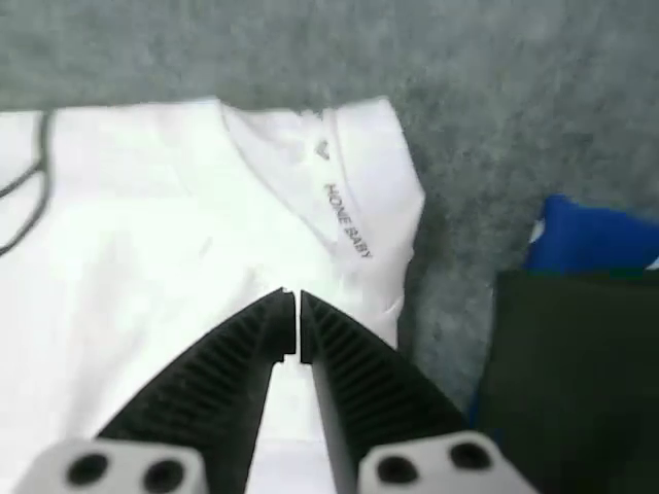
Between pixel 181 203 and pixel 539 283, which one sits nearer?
pixel 539 283

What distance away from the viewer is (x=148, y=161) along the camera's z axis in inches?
6.54

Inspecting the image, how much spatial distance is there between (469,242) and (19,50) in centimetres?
17.1

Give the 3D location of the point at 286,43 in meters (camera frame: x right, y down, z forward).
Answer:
(-0.012, -0.067, 0.158)

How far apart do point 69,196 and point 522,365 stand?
16.3cm

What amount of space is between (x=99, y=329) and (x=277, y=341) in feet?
0.300

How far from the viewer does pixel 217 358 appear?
0.103 m

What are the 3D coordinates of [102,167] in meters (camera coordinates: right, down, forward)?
(-0.079, -0.027, 0.167)

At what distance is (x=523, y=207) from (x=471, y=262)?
0.026m

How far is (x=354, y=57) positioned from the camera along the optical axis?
158mm

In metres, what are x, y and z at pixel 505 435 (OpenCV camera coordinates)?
(0.057, 0.060, 0.146)

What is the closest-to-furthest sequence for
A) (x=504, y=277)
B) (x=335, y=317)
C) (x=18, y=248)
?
(x=335, y=317)
(x=504, y=277)
(x=18, y=248)

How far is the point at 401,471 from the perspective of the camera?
0.250 feet

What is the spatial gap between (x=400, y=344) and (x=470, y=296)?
0.031m

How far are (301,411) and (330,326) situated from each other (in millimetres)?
65

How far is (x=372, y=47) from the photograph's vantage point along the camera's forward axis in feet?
0.517

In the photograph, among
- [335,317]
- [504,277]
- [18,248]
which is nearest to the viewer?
[335,317]

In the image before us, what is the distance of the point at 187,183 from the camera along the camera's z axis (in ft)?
0.543

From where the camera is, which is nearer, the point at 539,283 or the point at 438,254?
the point at 539,283

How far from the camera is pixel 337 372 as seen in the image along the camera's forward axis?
10.1cm

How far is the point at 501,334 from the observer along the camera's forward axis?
14.6 centimetres

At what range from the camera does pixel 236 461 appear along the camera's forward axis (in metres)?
0.087
